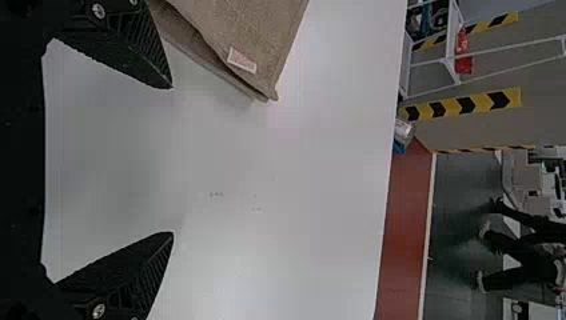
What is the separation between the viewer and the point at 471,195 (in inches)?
149.96

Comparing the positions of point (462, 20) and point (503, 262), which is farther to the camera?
point (503, 262)

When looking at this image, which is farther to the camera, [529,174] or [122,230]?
[529,174]

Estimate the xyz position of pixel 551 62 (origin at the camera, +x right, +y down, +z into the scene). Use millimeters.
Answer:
(1554, -569, 1691)

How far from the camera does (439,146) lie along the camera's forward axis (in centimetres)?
265.4

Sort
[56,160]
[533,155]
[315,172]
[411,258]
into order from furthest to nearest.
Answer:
[533,155] > [411,258] > [315,172] > [56,160]

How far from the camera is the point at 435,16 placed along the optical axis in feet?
8.140

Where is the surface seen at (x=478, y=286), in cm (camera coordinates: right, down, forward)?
(253.0, 168.7, 379.8)

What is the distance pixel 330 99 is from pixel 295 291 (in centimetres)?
24.6

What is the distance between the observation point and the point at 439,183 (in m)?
2.967

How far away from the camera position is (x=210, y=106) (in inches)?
10.41

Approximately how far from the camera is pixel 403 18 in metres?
0.581

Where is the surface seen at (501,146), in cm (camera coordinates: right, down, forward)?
(177.8, -10.6, 238.7)

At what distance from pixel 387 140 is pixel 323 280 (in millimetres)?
265

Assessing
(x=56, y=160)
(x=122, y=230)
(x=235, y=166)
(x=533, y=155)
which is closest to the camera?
(x=56, y=160)

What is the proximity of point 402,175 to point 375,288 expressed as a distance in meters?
2.084

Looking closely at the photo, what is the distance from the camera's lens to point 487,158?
15.014 feet

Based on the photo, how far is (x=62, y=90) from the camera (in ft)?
0.615

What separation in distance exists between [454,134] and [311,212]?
2455 mm

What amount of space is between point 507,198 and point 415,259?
4468 millimetres

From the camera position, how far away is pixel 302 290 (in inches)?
13.25

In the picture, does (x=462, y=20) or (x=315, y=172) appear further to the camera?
(x=462, y=20)

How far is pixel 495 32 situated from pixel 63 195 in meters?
2.637
